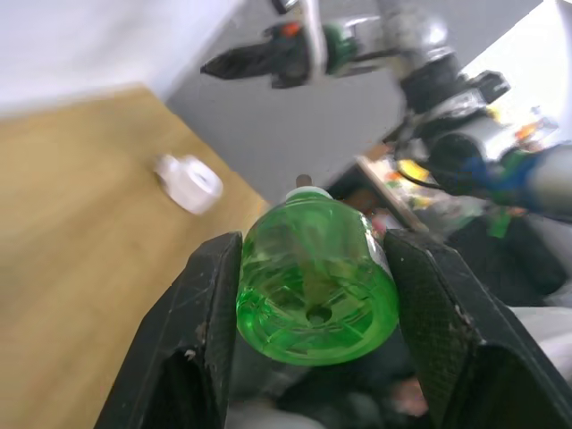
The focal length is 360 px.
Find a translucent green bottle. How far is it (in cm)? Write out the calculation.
Position in the image: (316, 301)
Endpoints: (241, 276), (390, 276)
Size in the image = 390 - 241 = 149 px
True size ≈ 3.7 cm
Distance = focal length * true size / size in the image = 360 * 3.7 / 149 = 8.9 cm
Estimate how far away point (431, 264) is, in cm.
7.3
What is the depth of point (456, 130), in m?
0.31
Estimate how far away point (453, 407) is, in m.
0.06
